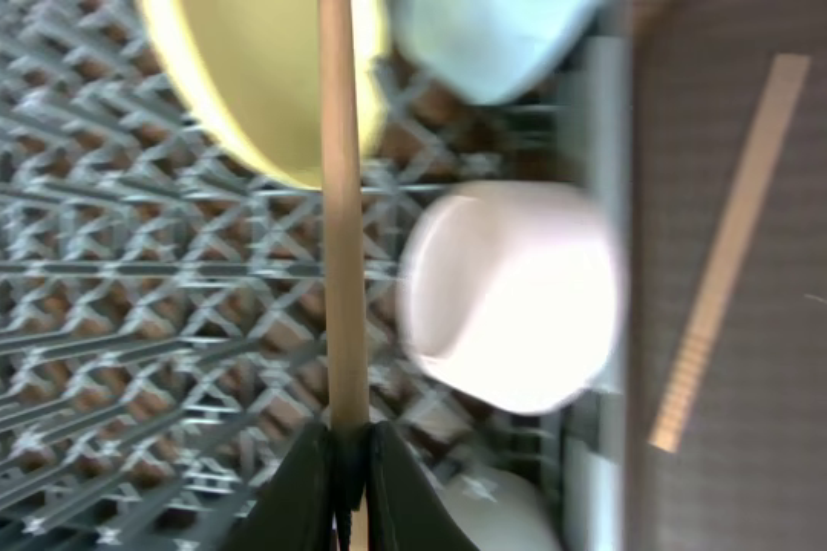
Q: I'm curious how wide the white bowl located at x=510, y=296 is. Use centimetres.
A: about 11.2 centimetres
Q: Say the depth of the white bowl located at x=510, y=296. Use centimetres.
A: about 20.4 centimetres
